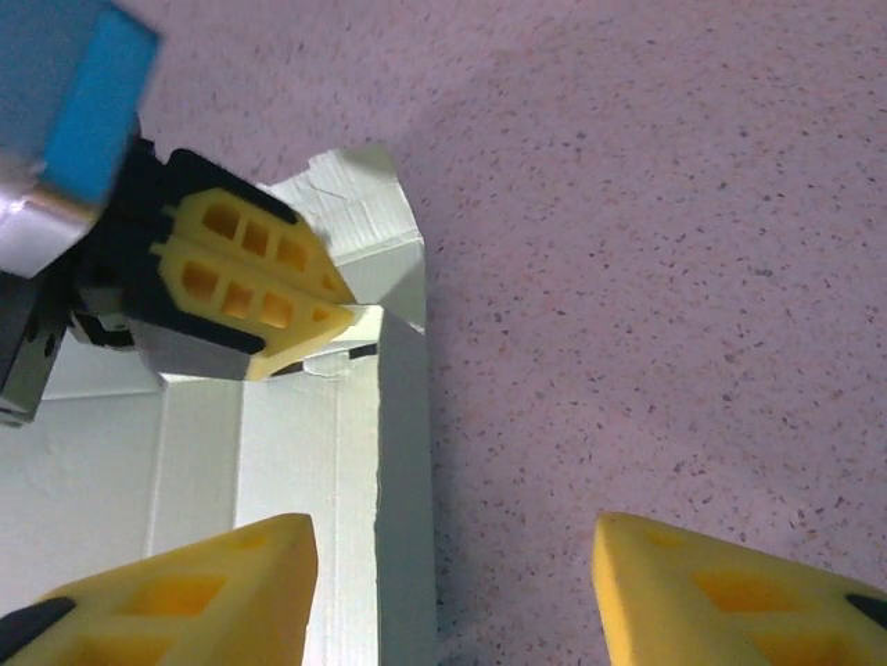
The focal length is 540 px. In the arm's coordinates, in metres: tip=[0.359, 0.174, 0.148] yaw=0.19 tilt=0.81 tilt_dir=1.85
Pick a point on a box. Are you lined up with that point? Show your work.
Box: pixel (136, 465)
Going straight down, the gripper lands at: (484, 536)
Gap right in the image ~ -0.158 m
Gap up in the image ~ 0.030 m
Image right, in the arm's axes = (cos(yaw), sin(yaw)) = (cos(0.19), sin(0.19)) = (0.982, 0.189)
Image up, in the arm's axes = (-sin(yaw), cos(yaw)) = (-0.189, 0.982)
Move = gap right * image right + gap up * image up = -0.158 * (0.982, 0.189) + 0.030 * (-0.189, 0.982) = (-0.161, 0.000) m
Goal = tip + move = (0.359, 0.174) + (-0.161, 0.000) = (0.198, 0.174) m
Length of the move = sqrt((-0.161)**2 + 0.000**2) = 0.161 m
Lined up (within 0.02 m)? 0.161 >= 0.02, so no
